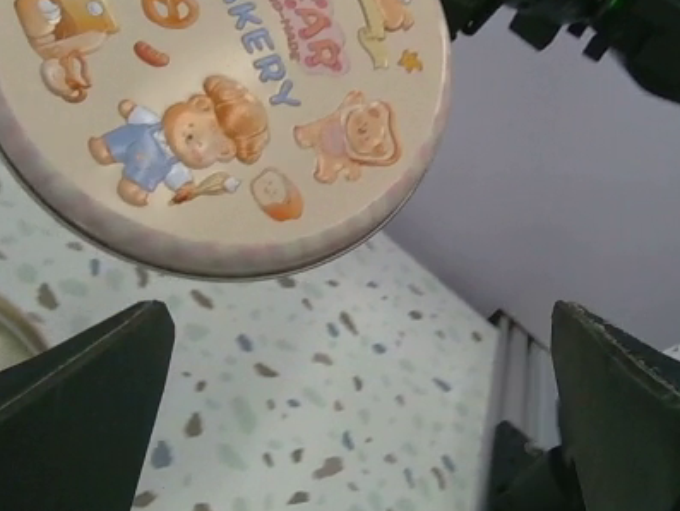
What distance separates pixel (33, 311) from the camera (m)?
0.41 metres

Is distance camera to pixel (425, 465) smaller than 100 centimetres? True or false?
true

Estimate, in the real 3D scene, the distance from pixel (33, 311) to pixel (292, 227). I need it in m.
0.29 metres

